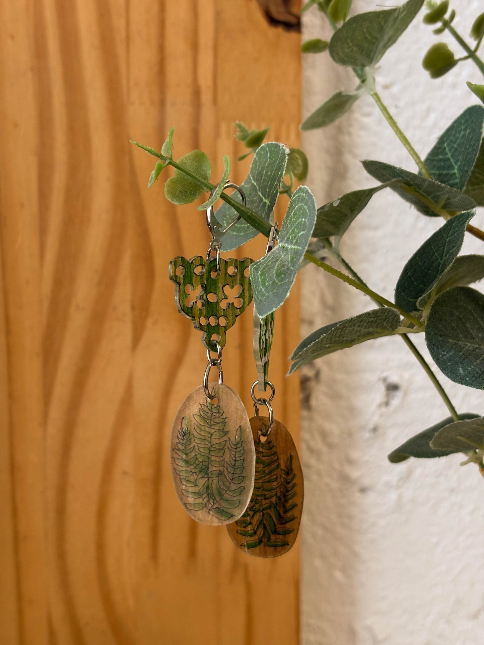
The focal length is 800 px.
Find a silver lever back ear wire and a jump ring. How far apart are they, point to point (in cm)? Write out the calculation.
Silver lever back ear wire: pixel (211, 215), depth ~ 15.8 cm
Jump ring: pixel (270, 415), depth ~ 17.5 cm
Difference in the image plane ~ 4.3 cm
Depth difference = 17.5 - 15.8 = 1.7 cm
Distance = sqrt(difference in the image plane**2 + depth difference**2) = sqrt(4.3**2 + 1.7**2) = 4.6 cm
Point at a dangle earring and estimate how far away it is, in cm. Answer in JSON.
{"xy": [213, 404], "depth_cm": 17.1}
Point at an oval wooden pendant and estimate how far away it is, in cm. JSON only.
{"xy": [213, 456], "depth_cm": 16.7}
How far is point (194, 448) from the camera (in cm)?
17.0
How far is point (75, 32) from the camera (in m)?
0.23
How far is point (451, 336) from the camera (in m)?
0.14
